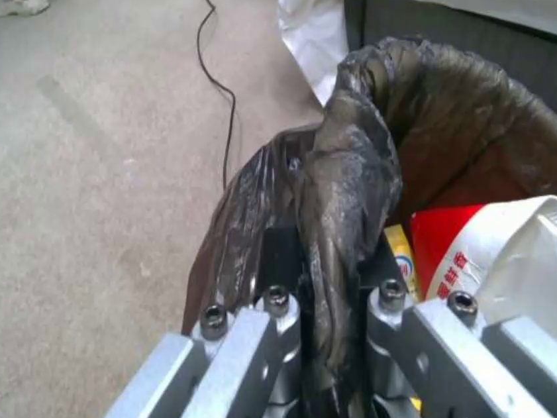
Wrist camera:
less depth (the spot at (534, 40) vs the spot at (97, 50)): spot at (534, 40)
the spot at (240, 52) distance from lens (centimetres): 106
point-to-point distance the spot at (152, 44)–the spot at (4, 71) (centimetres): 48
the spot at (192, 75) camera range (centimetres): 100
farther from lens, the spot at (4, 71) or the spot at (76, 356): spot at (4, 71)
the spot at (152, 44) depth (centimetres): 112
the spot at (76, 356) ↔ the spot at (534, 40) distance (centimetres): 95
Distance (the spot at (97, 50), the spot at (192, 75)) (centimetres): 39
